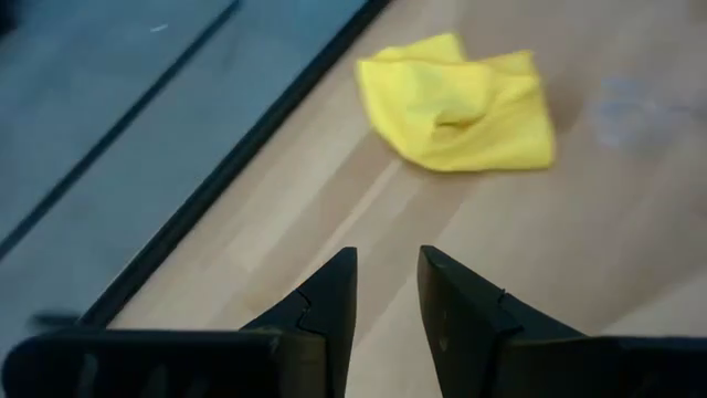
Question: Edge to edge, how wide is the cloth?
Answer: About 8.2 inches, judging by the image.

Question: Let me know the depth of the cloth.
Answer: The depth is 15.8 inches.

